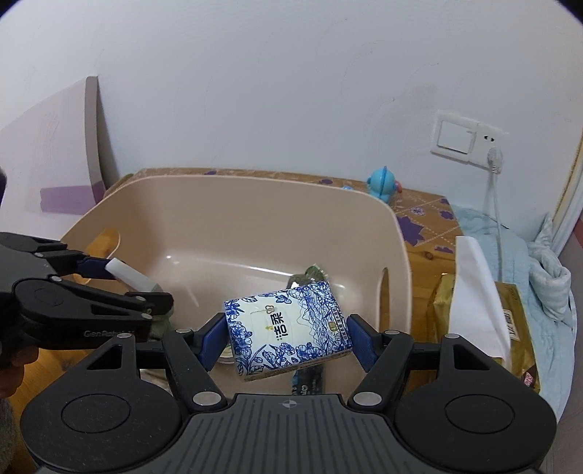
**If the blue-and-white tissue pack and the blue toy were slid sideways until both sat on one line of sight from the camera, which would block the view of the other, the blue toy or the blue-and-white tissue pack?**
the blue-and-white tissue pack

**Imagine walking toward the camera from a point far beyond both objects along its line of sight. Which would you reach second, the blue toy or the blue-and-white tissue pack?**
the blue-and-white tissue pack

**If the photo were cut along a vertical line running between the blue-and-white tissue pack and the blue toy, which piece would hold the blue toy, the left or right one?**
right

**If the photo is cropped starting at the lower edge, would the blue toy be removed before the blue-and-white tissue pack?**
no

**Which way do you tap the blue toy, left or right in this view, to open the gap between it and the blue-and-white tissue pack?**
right

